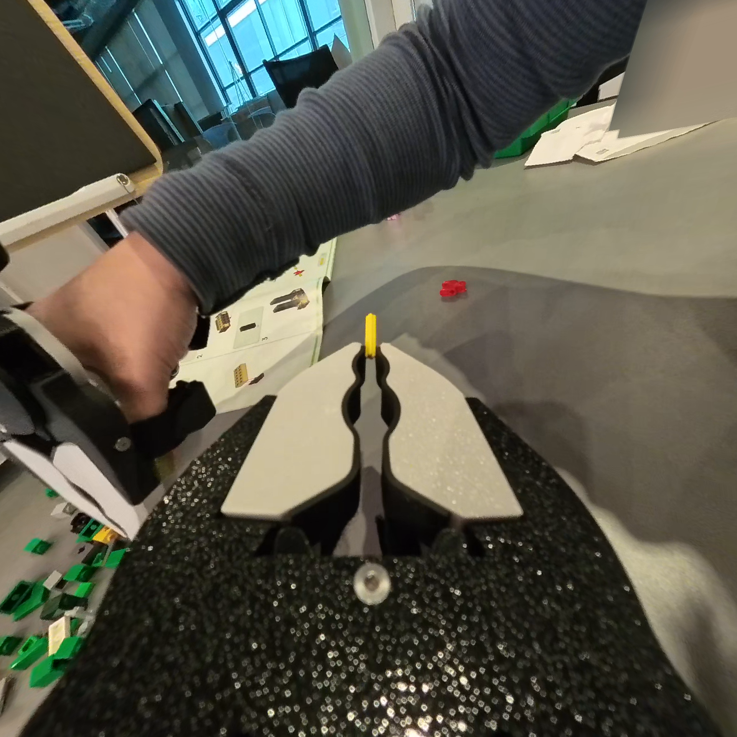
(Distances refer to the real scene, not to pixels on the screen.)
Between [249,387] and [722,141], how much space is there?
0.575 m

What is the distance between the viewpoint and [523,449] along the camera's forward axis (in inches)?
3.10

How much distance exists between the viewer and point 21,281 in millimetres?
2624

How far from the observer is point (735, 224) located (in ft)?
0.796

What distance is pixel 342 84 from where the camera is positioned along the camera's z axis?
197mm

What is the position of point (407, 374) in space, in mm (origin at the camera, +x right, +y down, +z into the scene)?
(13, 2, 106)

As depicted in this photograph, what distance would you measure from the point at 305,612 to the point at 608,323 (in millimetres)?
247

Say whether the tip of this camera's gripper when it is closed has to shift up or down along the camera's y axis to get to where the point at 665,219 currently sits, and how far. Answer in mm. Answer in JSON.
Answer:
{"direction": "up", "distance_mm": 124}

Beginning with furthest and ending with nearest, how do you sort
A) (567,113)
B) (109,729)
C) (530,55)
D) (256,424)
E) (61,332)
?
(567,113) > (530,55) > (61,332) > (256,424) > (109,729)

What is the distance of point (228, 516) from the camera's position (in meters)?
0.063

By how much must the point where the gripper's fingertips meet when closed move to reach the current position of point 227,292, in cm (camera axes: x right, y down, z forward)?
(-8.7, -3.7, 4.5)

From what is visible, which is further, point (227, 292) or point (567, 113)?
point (567, 113)

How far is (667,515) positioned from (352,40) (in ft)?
15.884

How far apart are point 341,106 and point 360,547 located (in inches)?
10.07

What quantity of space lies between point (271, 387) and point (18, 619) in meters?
0.198

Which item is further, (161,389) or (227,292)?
(227,292)

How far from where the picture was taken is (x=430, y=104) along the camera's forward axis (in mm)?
202

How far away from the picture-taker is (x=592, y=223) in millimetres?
304

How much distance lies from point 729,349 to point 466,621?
22.9 centimetres

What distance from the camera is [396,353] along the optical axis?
0.118 meters

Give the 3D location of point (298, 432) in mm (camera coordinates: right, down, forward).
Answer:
(-19, 17, 83)

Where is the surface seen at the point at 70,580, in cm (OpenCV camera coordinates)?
(-17.5, 12.4, 18.1)

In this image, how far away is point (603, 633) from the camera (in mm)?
47

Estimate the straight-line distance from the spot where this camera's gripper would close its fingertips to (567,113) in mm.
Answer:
730

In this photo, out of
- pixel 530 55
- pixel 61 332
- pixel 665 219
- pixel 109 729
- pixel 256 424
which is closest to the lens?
pixel 109 729

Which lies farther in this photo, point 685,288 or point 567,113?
point 567,113

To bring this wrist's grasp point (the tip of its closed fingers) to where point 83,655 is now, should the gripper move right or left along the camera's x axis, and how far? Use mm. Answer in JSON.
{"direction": "left", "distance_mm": 42}
